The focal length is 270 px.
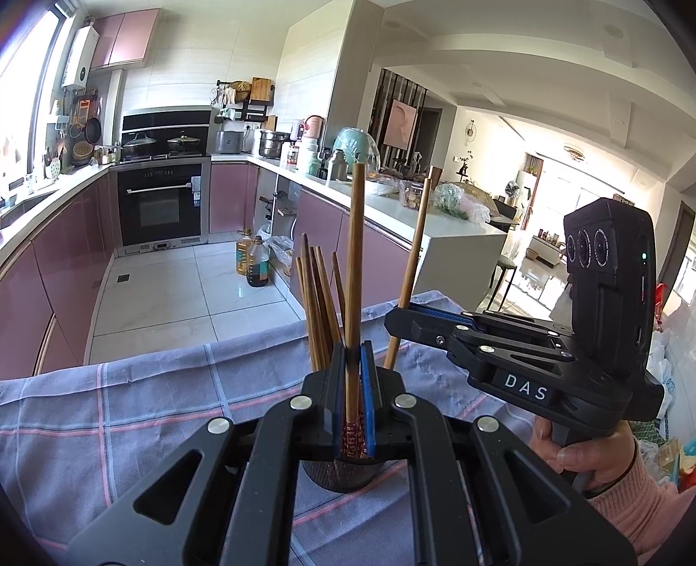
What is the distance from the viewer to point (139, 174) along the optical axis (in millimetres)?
1456

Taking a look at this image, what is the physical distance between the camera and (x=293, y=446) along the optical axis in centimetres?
6.2

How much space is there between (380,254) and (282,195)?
994 mm

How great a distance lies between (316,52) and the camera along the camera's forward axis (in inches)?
58.59

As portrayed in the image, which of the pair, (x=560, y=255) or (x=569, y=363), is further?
(x=560, y=255)

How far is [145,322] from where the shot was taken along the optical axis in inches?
46.93

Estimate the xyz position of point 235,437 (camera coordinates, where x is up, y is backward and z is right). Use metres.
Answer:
(-0.045, -0.062, -0.033)

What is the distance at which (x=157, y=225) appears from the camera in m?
1.761

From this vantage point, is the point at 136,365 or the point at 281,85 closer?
the point at 136,365

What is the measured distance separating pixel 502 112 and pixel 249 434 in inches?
188.38

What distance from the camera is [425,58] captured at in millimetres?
2044

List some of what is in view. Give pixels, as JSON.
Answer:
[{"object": "dark mesh utensil cup", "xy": [342, 473]}, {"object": "white counter", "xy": [435, 222]}]

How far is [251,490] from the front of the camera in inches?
1.70

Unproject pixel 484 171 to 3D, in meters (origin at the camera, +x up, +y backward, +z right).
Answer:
(2.211, -4.587, 2.706)

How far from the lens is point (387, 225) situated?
82.0 centimetres

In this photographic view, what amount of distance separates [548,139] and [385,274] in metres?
5.271

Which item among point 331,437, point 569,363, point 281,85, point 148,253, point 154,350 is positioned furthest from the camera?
point 281,85

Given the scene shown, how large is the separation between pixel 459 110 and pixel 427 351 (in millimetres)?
4720
